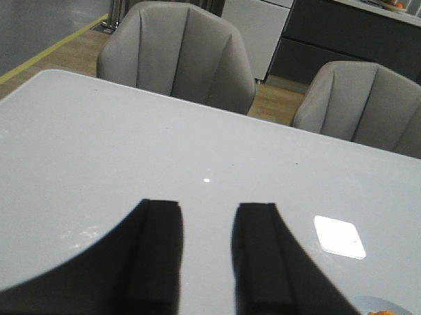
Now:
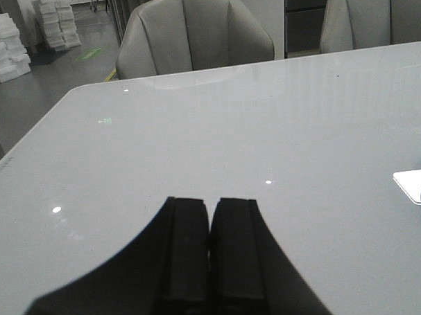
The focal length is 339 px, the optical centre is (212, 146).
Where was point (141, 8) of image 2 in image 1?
[145, 6]
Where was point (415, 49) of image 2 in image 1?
[371, 157]
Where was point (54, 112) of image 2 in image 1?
[16, 97]
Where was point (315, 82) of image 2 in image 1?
[276, 162]
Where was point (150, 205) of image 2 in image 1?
hidden
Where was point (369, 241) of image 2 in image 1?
out of view
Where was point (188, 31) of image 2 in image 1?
[183, 45]
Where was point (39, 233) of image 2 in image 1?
out of view
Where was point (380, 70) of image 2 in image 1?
[334, 171]
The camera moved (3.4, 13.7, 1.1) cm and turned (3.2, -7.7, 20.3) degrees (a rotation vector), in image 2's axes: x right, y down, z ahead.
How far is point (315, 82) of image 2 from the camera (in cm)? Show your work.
Match in image 1: (276, 162)
Lens distortion: small
Without the rotation = (276, 162) rotated by (-3.2, 7.7, -20.3) degrees = (329, 149)
Disparity in y = 149 - 82 = 67 px
Pixels from centre = 149 - 146 = 3 px
Depth = (focal length * move down - pixels from centre * move ahead) / disparity = (339 * 13.7 - 3 * 1.1) / 67 = (4644.3 - 3.3) / 67 = 4641 / 67 = 69.3 cm
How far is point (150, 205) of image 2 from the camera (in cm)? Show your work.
Match in image 1: hidden, so can't triangulate
Depth ≈ 40.4 cm
